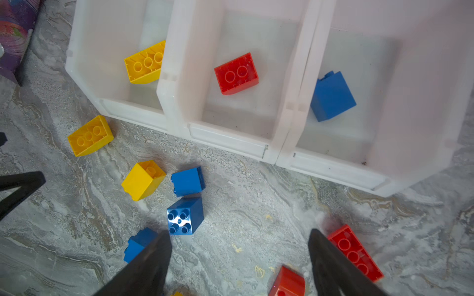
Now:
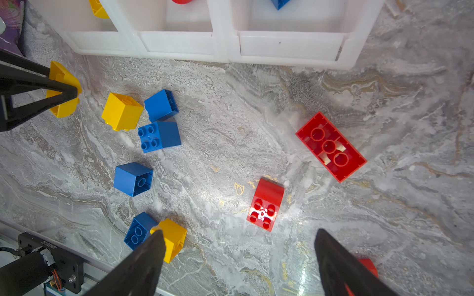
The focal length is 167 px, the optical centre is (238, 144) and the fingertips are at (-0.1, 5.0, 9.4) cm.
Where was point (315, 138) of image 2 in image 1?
[342, 247]
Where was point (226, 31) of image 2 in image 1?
[285, 150]
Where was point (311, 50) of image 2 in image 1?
[352, 181]
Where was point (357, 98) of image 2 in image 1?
[374, 211]
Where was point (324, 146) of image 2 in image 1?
[348, 255]
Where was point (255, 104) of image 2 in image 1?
[285, 197]
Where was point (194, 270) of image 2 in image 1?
out of view
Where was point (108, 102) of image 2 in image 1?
[132, 173]
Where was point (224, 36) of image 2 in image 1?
[280, 151]
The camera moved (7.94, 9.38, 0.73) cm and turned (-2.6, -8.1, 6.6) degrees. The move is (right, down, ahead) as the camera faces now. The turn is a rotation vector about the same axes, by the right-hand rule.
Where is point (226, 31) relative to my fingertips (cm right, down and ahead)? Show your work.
In image 1: (285, 150)
Lens distortion: small
Without the rotation = (285, 150) rotated by (2.6, 8.1, -6.6) degrees = (312, 135)
Shift in y = 135 − 31 = 104 px
Pixels from centre = 135 − 144 = -9 px
Depth = (focal length × move down − pixels from centre × move ahead) / shift = (167 × 9.38 − (-9) × 0.73) / 104 = (1566.46 − (-6.57)) / 104 = 1573.03 / 104 = 15.1 cm
Right of the camera ≈ -1.1 cm
Down from the camera ≈ -9.5 cm
From the fingertips = (right, down, depth) − fingertips = (-1.1, -9.5, 15.1) − (-0.1, 5.0, 9.4) = (-1.0, -14.5, 5.7) cm
Between the fingers? no
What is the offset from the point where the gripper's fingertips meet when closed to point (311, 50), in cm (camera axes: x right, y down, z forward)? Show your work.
In image 1: (352, 181)
Lens distortion: small
Without the rotation = (352, 181) rotated by (2.6, 8.1, -6.6) degrees = (393, 161)
Shift in y = 161 − 50 = 111 px
Pixels from centre = 161 − 144 = 17 px
Depth = (focal length × move down − pixels from centre × move ahead) / shift = (167 × 9.38 − 17 × 0.73) / 111 = (1566.46 − 12.41) / 111 = 1554.05 / 111 = 14.0 cm
Right of the camera ≈ 6.1 cm
Down from the camera ≈ -7.4 cm
From the fingertips = (right, down, depth) − fingertips = (6.1, -7.4, 14.0) − (-0.1, 5.0, 9.4) = (6.2, -12.4, 4.6) cm
Between the fingers? no
